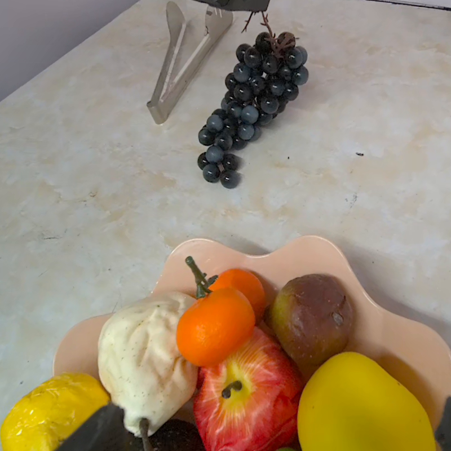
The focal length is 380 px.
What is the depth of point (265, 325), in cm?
26.1
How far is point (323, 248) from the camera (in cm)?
25.8
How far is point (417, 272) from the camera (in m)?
0.309
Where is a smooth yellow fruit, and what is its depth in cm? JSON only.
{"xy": [365, 440], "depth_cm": 16.1}
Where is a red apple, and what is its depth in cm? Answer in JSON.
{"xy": [248, 405], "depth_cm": 20.2}
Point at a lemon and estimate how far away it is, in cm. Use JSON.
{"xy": [49, 421], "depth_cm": 18.7}
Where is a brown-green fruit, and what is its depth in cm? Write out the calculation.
Position in the image: (313, 318)
Endpoints: (279, 341), (349, 297)
Apparent span = √((349 − 279)² + (341 − 297)²) = 83 px
Actual span ≈ 5.0 cm
Depth = focal length × actual span / apparent span = 380 × 5.0 / 83 = 22.9 cm
